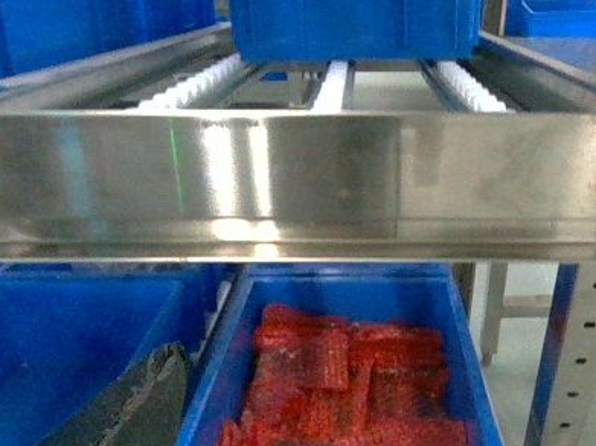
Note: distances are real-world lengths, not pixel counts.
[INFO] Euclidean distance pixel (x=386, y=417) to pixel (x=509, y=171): 21.3 in.
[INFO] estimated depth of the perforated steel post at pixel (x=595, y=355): 23.6 in.
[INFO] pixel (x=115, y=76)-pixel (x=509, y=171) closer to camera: Pixel (x=509, y=171).
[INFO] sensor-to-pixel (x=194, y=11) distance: 43.7 in.
